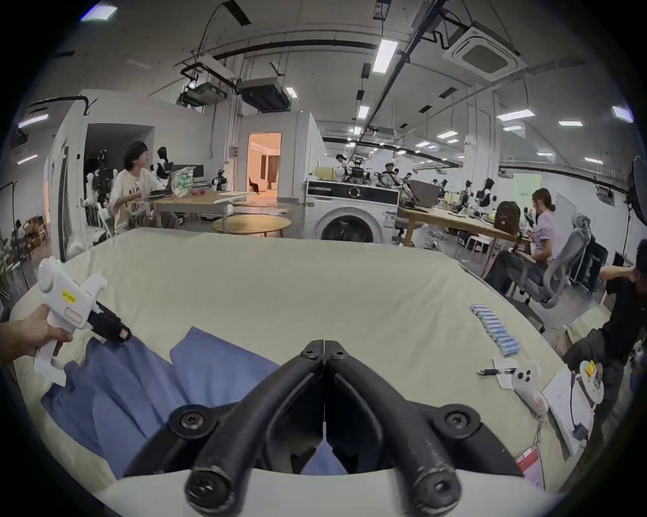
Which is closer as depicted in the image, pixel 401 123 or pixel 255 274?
pixel 255 274

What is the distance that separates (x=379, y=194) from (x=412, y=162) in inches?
289.51

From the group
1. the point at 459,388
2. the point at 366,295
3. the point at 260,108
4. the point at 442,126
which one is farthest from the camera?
the point at 442,126

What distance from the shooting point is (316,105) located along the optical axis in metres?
6.175

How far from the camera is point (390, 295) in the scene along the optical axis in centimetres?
49.7

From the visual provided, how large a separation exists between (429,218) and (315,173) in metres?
6.192

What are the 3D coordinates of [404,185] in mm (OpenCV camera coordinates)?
(603, -551, 1287)

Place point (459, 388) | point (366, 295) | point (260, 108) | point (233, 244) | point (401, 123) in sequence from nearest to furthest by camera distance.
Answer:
point (459, 388) < point (366, 295) < point (233, 244) < point (260, 108) < point (401, 123)

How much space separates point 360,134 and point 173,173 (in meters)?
7.674

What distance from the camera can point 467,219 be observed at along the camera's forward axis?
4.175 ft

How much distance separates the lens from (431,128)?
5.839 meters

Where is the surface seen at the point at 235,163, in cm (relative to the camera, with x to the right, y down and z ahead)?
(-286.0, -309.9, 528.0)

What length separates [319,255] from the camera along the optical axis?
73.1 centimetres

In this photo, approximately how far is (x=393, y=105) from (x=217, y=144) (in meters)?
6.928

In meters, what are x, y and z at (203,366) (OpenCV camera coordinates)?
(-0.194, 0.174, 0.239)

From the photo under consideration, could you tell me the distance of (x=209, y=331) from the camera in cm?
31.3

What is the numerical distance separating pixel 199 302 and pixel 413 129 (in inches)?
360.55

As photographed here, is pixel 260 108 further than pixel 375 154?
No

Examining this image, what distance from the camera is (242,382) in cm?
23.0

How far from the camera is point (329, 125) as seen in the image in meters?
6.591

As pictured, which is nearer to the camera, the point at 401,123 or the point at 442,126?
the point at 442,126

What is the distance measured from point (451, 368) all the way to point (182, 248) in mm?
957

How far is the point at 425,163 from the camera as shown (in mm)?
6523
